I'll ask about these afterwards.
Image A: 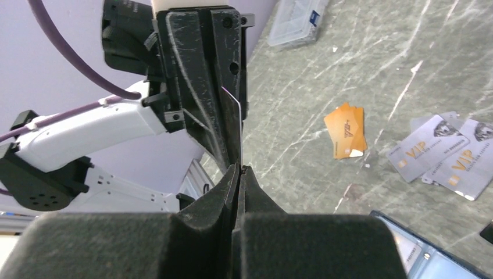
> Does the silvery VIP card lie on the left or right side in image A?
Right
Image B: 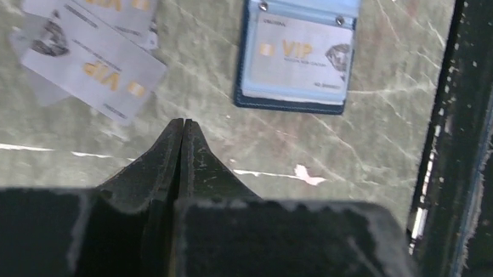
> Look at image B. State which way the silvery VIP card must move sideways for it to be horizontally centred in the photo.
Right
